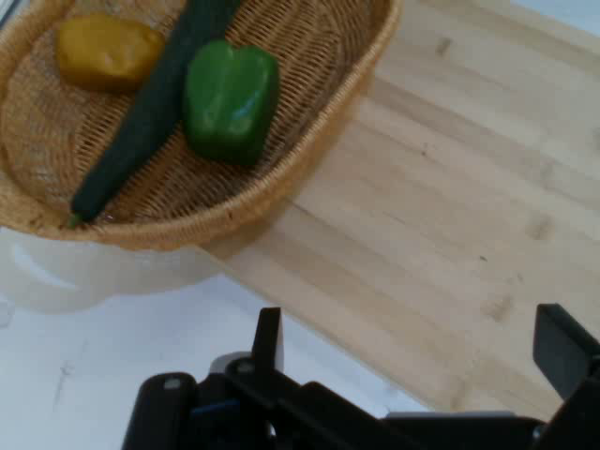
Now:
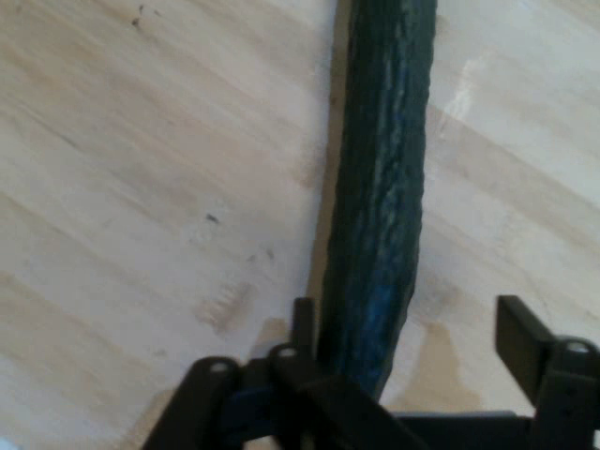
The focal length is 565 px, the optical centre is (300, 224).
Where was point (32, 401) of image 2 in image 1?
[406, 359]
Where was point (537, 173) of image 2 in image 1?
out of view
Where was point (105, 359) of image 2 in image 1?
[441, 337]
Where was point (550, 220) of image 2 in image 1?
out of view
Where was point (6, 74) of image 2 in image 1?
[370, 189]
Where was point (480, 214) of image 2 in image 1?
out of view
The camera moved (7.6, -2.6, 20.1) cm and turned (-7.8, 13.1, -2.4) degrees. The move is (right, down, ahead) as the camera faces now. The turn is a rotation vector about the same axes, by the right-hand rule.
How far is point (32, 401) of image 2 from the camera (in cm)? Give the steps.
In image 1: (406, 359)
Lens distortion: small
Corrected for the turn = (406, 359) rotated by (7.8, -13.1, 2.4) degrees = (271, 280)
Disparity in x = 271 - 32 = 239 px
Pixels from centre = 271 - 300 = -29 px
Depth = (focal length * move right - pixels from centre * move ahead) / disparity = (565 * 7.6 - (-29) * 20.1) / 239 = (4294 - (-582.9)) / 239 = 4876.9 / 239 = 20.4 cm
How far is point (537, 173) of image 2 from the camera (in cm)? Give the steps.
In image 1: out of view, so can't triangulate
Estimated depth ≈ 24.1 cm
